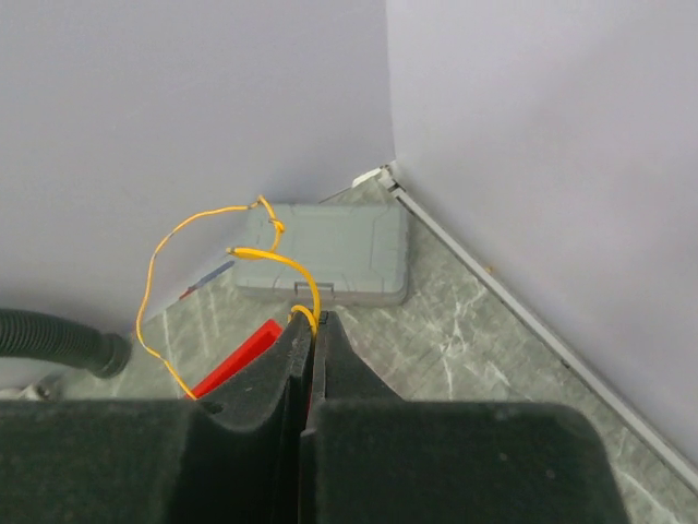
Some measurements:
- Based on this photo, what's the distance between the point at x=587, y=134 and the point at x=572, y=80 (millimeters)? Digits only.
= 42
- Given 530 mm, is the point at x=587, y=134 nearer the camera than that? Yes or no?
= Yes
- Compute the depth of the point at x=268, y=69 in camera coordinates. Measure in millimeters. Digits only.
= 446
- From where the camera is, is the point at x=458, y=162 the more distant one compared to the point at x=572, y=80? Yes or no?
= Yes
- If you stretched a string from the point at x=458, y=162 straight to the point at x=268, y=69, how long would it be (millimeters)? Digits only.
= 223
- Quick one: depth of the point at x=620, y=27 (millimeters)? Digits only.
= 283
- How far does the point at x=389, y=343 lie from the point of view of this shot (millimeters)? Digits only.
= 530
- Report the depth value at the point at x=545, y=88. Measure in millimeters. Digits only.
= 357
